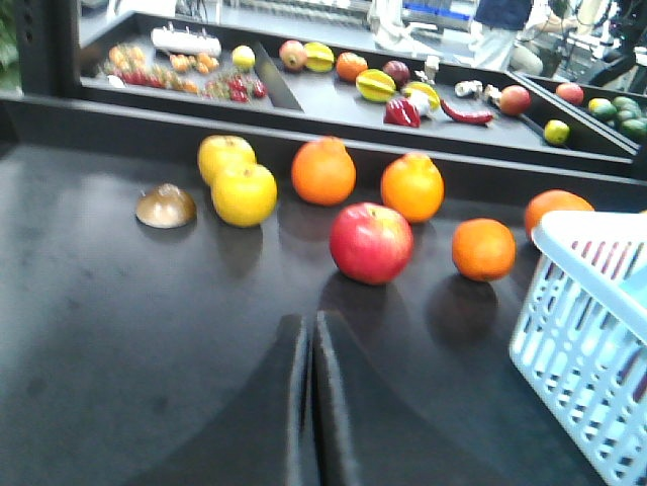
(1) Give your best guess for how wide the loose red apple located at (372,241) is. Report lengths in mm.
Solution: 96 millimeters
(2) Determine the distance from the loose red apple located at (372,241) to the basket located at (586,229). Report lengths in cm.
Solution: 20.8 centimeters
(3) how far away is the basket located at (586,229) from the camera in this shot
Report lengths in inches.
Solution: 18.8 inches
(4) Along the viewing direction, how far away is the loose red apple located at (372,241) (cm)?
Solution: 54.7 centimeters
